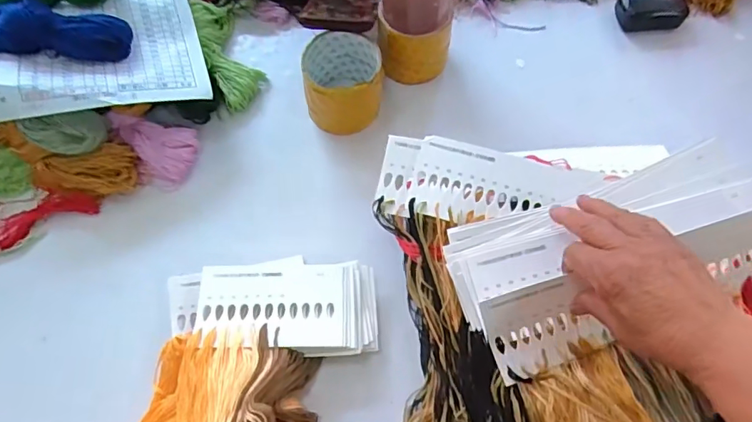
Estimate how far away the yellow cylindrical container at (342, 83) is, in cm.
54.2
